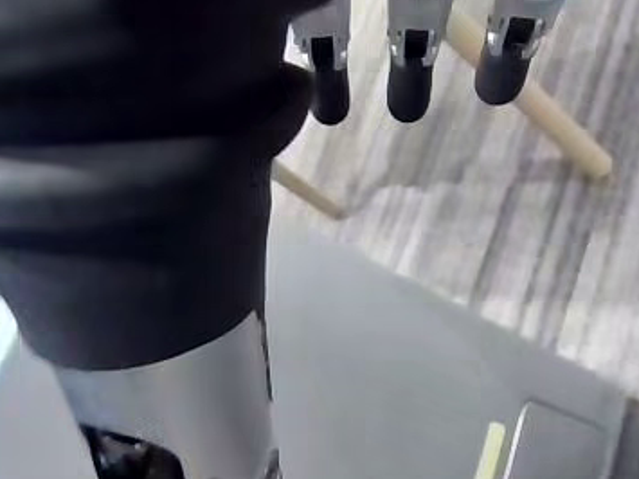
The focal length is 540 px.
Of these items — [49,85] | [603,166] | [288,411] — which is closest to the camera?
[49,85]

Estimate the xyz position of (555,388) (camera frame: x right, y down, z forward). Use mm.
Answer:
(147, 93, 330)

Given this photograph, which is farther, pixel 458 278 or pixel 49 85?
pixel 458 278

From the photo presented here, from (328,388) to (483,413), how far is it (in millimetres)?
103

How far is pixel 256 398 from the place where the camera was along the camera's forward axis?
6.7cm

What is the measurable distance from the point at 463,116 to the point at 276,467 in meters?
0.647

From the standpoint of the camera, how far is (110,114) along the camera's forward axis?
46 millimetres

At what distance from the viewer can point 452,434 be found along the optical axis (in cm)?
28.9

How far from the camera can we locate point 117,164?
4.8 cm

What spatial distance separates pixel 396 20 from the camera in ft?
0.443

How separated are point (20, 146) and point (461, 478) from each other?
0.300 m

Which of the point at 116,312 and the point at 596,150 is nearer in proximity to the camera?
the point at 116,312

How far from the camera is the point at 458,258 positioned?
56.7cm

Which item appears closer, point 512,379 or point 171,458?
point 171,458

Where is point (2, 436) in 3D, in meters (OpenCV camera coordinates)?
(-0.106, 0.066, 0.189)

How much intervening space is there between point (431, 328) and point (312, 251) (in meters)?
0.081

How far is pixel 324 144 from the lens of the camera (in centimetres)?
90.4

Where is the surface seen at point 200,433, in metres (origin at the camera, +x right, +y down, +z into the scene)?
(-0.013, 0.022, 0.062)

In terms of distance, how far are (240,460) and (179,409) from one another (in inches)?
0.47

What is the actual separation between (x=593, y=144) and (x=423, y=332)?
0.287m

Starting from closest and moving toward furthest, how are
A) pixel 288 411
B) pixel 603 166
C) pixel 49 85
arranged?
pixel 49 85
pixel 288 411
pixel 603 166

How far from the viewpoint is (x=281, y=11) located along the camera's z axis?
5.1 cm

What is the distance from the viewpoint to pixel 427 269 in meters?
0.599
